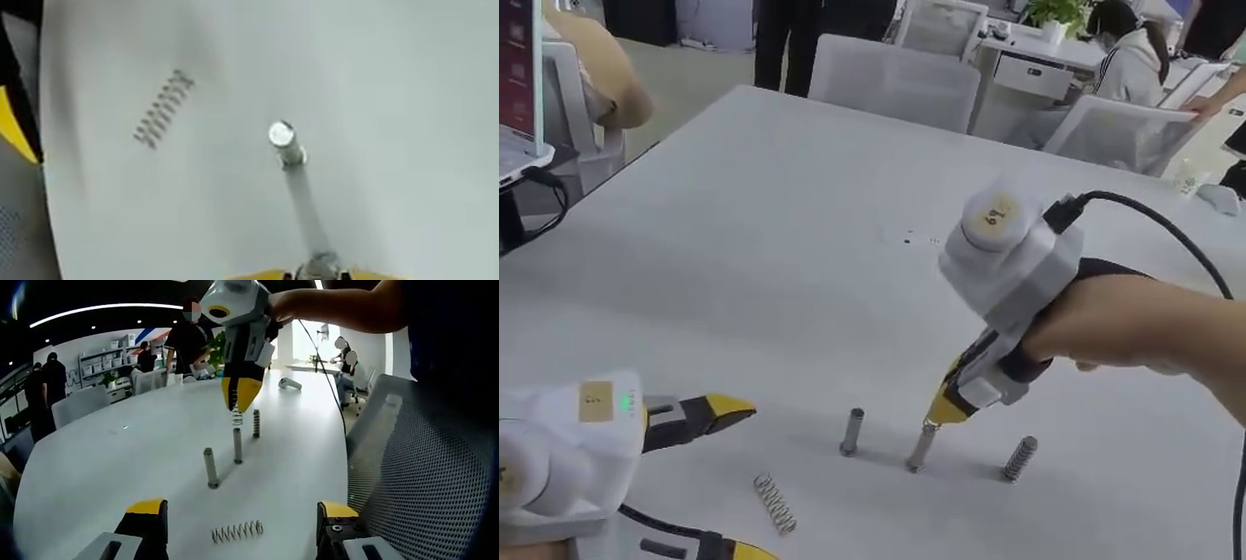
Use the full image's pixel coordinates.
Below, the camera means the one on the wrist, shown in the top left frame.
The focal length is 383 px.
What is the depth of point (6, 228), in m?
0.209
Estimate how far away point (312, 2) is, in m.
0.261
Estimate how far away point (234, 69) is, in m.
0.246
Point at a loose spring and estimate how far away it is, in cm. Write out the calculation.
Position in the image: (165, 109)
Endpoints: (142, 143), (184, 73)
Span in pixels = √((184 − 142)² + (143 − 73)²) = 82 px
Real span ≈ 5.4 cm
Distance = focal length × real span / span in pixels = 383 × 5.4 / 82 = 25.2 cm
